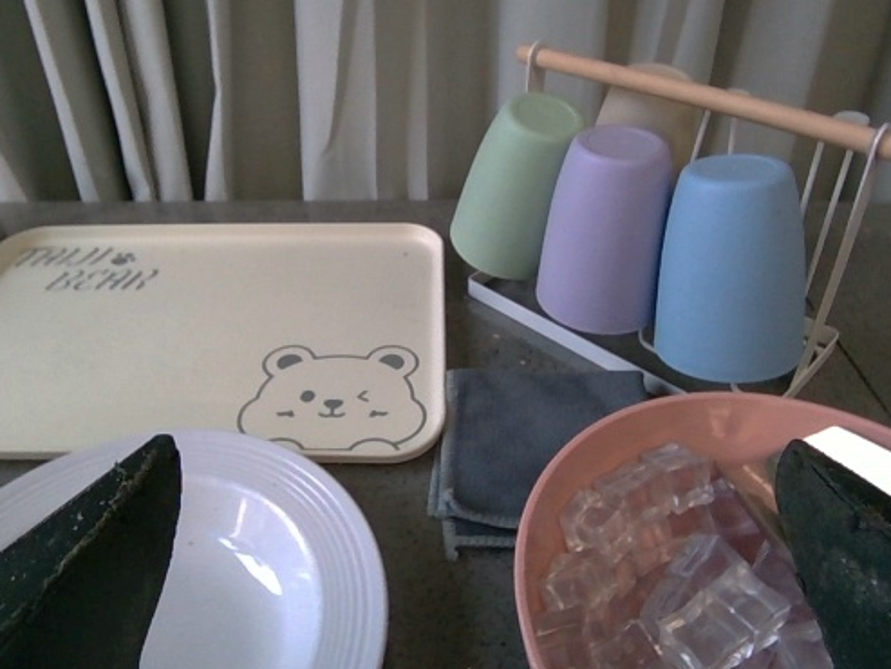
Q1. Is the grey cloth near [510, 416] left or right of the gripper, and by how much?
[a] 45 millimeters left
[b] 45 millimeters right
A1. [b] 45 millimeters right

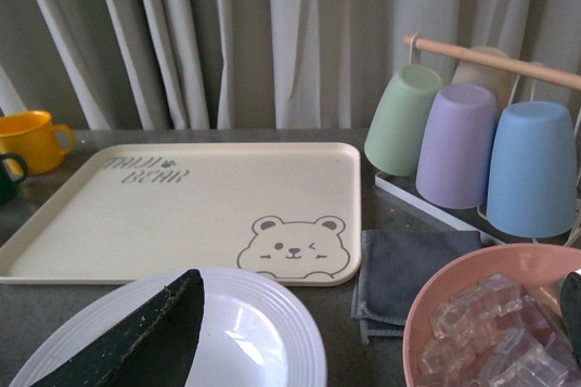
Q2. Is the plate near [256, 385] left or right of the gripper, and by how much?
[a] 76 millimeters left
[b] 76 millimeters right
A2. [a] 76 millimeters left

